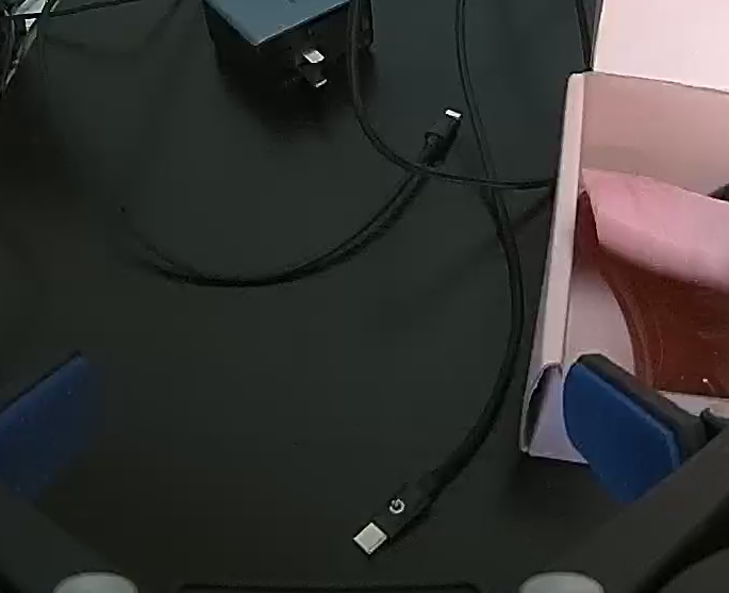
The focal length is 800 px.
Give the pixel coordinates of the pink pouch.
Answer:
(722, 231)

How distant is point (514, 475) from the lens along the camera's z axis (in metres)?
0.240

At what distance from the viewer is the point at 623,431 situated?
0.116 meters

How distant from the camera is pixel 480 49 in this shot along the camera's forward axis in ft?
1.157

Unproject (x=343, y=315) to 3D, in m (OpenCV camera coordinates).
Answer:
(-0.007, 0.007, 0.277)

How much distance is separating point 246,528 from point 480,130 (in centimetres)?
18.3

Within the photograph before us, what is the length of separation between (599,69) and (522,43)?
4.37 inches

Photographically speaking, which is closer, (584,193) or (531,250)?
(584,193)

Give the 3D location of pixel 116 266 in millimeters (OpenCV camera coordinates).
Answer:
(-94, -10, 294)

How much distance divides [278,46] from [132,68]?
0.087 meters

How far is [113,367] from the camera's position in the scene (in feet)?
0.886

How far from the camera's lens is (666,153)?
268 millimetres

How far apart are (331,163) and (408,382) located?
10.3cm

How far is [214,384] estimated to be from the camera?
26.4 cm

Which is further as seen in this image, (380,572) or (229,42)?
(229,42)

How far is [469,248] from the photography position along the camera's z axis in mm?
289

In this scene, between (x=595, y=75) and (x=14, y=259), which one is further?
(x=14, y=259)

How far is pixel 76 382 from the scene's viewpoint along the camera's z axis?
0.404ft
